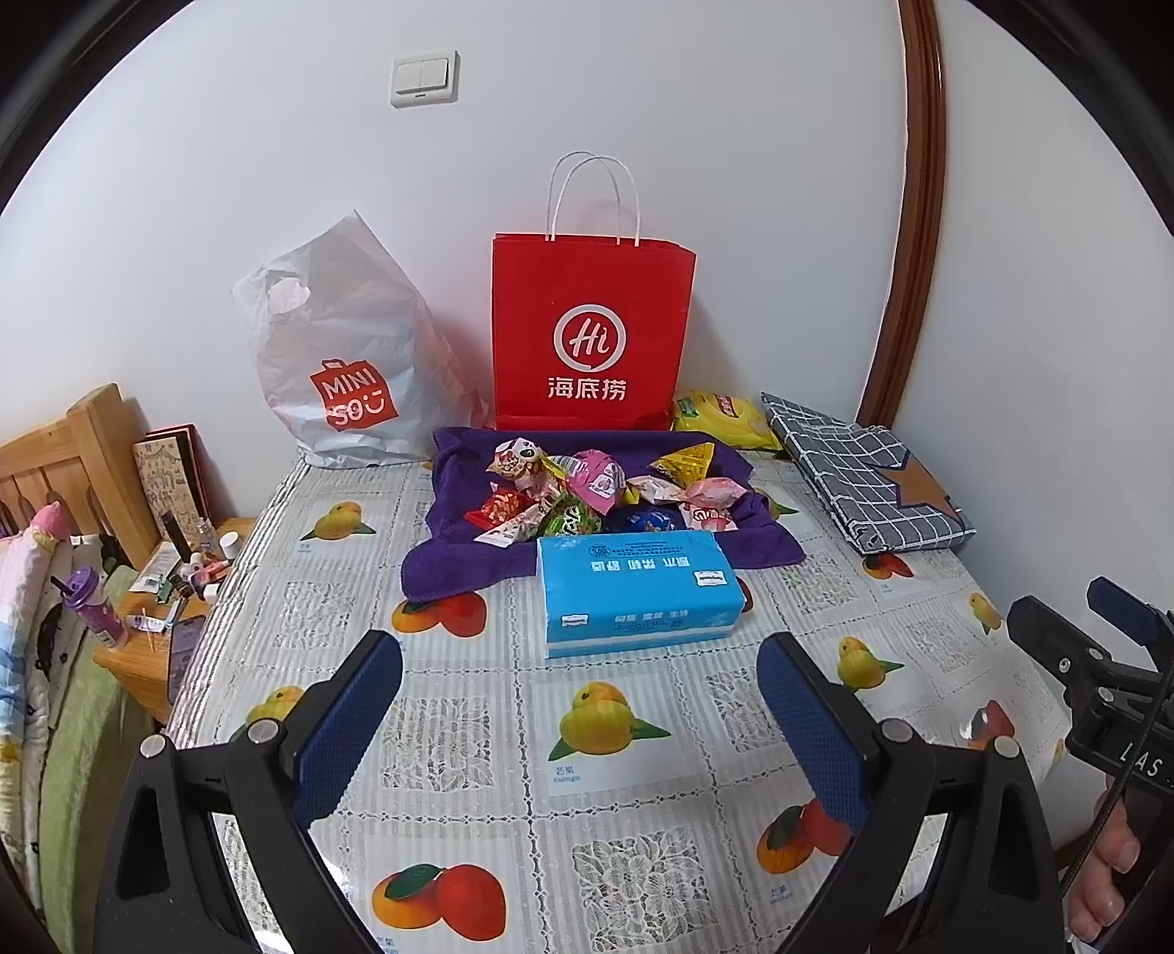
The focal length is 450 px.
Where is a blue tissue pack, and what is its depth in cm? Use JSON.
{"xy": [617, 591], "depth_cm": 32.5}
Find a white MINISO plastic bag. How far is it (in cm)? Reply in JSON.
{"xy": [356, 369], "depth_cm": 44.0}
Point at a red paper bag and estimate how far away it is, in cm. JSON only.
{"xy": [588, 312], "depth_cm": 48.2}
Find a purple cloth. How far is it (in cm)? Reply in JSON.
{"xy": [446, 564], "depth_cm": 37.3}
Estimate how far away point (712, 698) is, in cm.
31.8
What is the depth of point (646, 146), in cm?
46.0
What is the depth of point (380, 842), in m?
0.21
